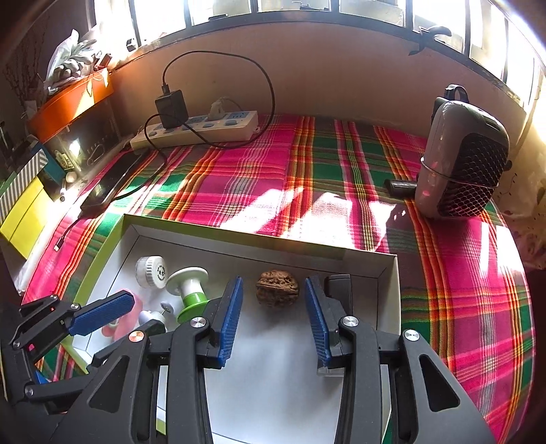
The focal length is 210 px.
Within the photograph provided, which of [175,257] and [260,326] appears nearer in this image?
[260,326]

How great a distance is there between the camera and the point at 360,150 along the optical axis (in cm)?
27.7

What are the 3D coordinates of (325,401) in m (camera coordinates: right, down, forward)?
(0.035, 0.112, 0.100)

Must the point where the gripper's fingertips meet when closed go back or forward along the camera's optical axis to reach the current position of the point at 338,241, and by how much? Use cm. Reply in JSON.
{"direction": "forward", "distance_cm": 5.0}

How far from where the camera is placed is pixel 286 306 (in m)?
0.14

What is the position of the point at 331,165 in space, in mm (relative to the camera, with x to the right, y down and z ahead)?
(77, -81, 254)

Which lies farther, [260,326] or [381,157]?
[381,157]

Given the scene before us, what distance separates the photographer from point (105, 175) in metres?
0.28

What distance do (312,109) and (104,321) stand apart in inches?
17.19

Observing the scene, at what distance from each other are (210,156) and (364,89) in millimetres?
301

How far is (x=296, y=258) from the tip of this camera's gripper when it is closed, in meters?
0.03

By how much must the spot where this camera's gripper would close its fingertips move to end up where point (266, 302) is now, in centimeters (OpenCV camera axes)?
(-0.4, 1.3, 0.5)

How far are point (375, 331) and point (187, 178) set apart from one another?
25.6 cm

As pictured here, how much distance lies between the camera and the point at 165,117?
0.31m

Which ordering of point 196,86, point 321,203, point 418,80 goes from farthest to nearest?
point 196,86 > point 418,80 > point 321,203

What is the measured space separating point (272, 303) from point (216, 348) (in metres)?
0.07

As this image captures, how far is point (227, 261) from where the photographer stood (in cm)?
17.2

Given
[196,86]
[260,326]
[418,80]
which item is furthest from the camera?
[196,86]

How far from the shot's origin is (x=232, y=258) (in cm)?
17.2

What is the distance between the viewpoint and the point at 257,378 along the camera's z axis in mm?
114

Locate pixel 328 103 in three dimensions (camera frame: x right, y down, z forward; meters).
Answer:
(0.109, -0.238, 0.338)

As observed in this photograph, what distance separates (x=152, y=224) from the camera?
170mm

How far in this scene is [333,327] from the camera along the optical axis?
74 mm

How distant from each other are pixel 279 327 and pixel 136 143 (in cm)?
40.8

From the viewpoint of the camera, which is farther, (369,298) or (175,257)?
(175,257)

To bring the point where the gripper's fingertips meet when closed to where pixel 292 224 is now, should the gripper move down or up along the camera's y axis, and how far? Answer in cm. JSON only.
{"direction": "up", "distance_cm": 4.0}

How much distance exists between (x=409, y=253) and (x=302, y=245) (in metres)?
0.11
